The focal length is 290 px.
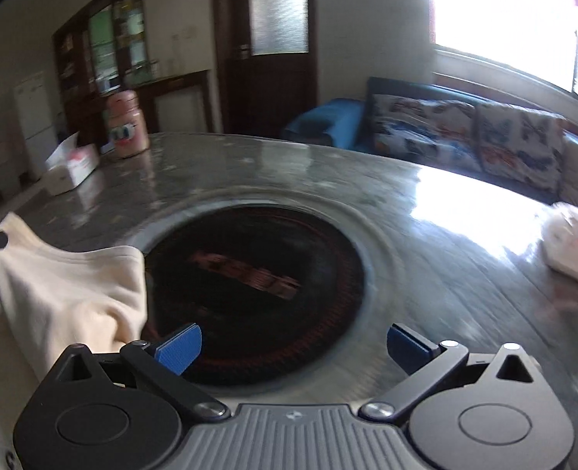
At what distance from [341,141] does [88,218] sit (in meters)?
1.08

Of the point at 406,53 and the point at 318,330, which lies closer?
the point at 318,330

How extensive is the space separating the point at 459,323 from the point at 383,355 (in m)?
0.07

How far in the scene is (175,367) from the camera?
0.10 metres

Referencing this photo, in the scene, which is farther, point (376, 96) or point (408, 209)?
point (376, 96)

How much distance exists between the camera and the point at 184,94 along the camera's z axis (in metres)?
2.12

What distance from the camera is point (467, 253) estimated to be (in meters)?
0.26

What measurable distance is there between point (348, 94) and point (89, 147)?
1.65 metres

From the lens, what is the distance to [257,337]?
0.20 m

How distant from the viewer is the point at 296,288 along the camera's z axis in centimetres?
23.7

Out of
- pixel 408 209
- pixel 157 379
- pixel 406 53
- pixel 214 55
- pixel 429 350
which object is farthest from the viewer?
pixel 214 55

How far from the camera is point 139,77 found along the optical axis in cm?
198.5

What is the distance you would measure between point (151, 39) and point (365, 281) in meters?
2.96

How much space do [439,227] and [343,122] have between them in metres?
1.07

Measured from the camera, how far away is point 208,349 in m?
0.19

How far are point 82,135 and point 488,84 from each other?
189.68 inches

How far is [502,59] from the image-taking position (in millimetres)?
1568

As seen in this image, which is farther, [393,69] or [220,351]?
[393,69]

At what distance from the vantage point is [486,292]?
214 millimetres

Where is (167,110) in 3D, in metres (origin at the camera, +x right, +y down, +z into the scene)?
(-1.072, -1.114, 2.218)

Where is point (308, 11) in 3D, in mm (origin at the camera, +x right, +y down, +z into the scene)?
(125, -1578, 1569)

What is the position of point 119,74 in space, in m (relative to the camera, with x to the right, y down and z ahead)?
(-1.922, -1.873, 2.478)

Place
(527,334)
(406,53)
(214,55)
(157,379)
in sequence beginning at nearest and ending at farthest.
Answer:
(157,379)
(527,334)
(406,53)
(214,55)
